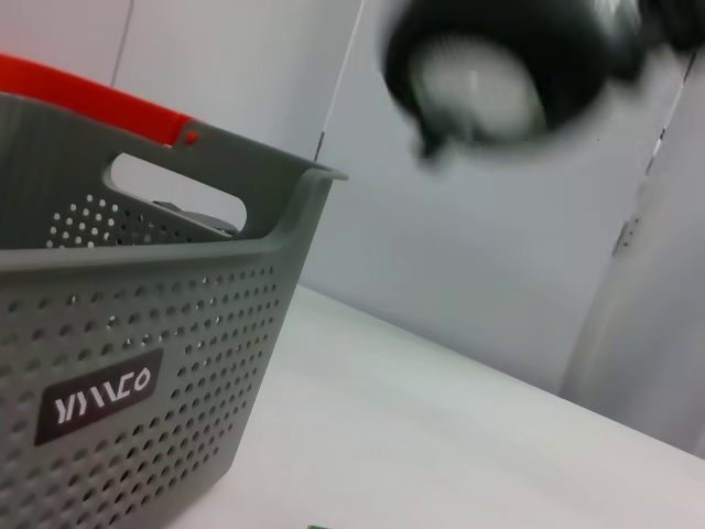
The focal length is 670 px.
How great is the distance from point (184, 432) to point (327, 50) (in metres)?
0.628

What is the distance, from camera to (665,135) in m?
0.773

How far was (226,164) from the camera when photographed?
419mm

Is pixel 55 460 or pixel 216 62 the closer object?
pixel 55 460

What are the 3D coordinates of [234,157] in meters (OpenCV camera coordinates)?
(-0.069, -0.070, 0.417)

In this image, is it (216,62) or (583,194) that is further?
(583,194)

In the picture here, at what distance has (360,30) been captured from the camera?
84.7 centimetres

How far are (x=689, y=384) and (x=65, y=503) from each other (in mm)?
784

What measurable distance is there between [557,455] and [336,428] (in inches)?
8.61

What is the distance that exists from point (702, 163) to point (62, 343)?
76.6cm

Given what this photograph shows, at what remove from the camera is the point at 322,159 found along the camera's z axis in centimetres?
87.6

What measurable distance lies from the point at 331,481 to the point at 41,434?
0.248 metres

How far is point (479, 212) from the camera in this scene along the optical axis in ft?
2.706

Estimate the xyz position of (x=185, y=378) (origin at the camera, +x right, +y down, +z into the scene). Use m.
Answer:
(-0.068, 0.047, 0.288)

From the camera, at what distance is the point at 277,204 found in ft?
1.331

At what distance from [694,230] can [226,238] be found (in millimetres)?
607

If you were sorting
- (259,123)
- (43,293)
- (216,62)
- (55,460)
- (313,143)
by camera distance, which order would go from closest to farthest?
(43,293) → (55,460) → (216,62) → (259,123) → (313,143)

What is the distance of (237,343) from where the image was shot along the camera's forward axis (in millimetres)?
323

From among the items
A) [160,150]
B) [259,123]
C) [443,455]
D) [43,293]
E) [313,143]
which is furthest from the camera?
[313,143]

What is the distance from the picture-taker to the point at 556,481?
547mm

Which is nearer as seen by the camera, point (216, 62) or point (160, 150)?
point (160, 150)

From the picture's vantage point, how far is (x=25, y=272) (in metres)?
0.181

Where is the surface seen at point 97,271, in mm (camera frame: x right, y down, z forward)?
(-76, 1, 207)
